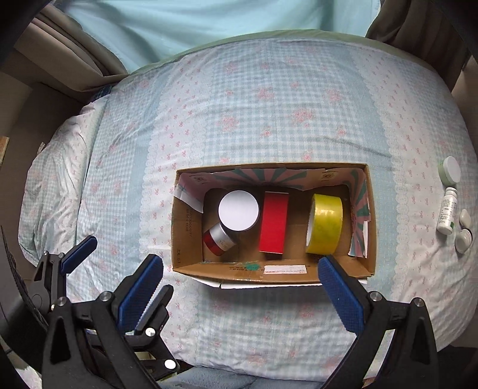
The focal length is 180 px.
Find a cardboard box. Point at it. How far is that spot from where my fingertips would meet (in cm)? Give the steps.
Where the fingertips would meet: pixel (240, 255), depth ≈ 12.9 cm
Cardboard box: pixel (200, 191), depth ≈ 35.9 cm
Forward = object depth - fingertip depth = 35.9 - 12.9 = 23.0 cm
Right of the fingertips ≈ -7.9 cm
Down from the fingertips ≈ -6.3 cm
Distance = √(forward² + right² + down²) = √(23.0² + (-7.9)² + (-6.3)²) = 25.1 cm
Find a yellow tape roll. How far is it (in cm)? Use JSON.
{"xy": [326, 217], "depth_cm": 23.5}
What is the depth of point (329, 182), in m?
0.300
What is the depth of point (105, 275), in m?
0.443
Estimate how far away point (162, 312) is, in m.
0.120
